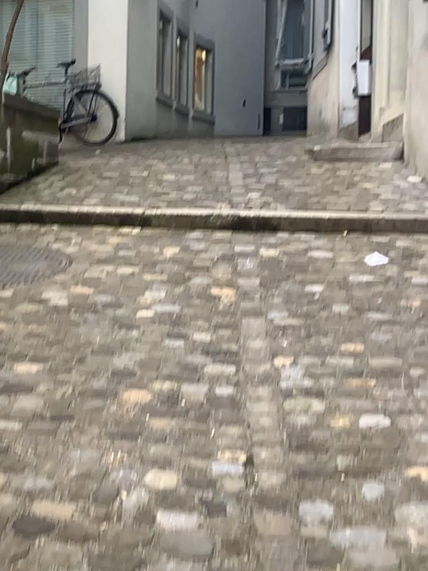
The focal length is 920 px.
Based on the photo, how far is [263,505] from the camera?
2148mm

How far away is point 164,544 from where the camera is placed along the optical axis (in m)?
1.99

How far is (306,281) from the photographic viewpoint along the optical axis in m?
3.74

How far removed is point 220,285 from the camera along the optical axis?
367 centimetres

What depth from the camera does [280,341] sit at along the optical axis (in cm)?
310

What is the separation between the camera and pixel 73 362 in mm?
2873

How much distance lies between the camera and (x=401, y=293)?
3572 mm

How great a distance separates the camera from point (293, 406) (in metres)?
2.64

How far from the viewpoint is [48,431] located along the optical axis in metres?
2.43
